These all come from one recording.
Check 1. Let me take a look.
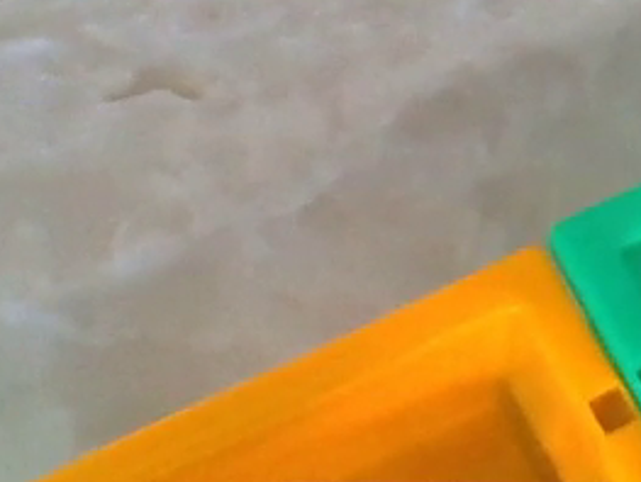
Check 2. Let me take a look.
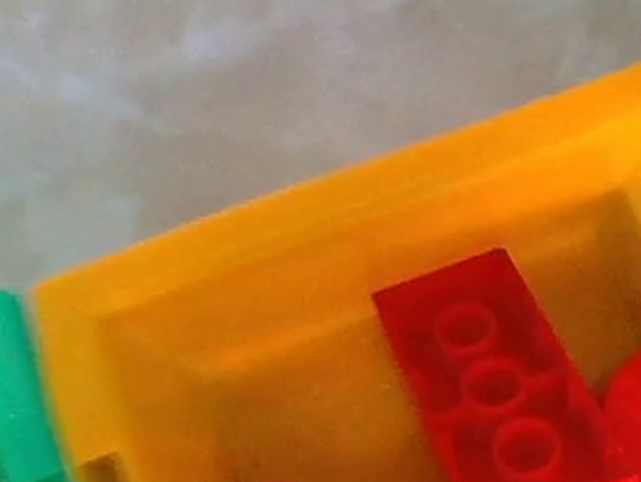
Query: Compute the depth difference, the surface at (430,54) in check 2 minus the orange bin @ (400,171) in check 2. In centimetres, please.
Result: 8.9
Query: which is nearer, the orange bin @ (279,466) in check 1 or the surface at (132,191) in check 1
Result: orange bin @ (279,466) in check 1
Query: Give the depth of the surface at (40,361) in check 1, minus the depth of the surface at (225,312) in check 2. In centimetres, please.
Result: 8.9
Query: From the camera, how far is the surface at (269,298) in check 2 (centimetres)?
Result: 18.2
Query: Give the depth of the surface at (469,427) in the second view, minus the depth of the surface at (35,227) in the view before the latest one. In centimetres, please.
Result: -9.8
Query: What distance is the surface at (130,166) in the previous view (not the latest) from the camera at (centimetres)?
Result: 28.7
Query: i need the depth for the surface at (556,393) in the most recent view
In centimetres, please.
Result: 18.6
